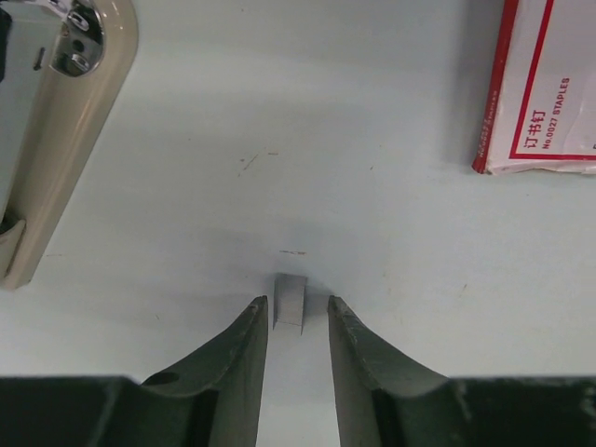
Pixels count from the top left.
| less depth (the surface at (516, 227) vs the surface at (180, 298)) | the surface at (516, 227) |
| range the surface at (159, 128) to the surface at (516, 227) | 12.9 centimetres |
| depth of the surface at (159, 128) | 13.1 centimetres |
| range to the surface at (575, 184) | 11.2 centimetres |
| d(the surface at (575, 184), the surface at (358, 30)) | 8.2 centimetres |
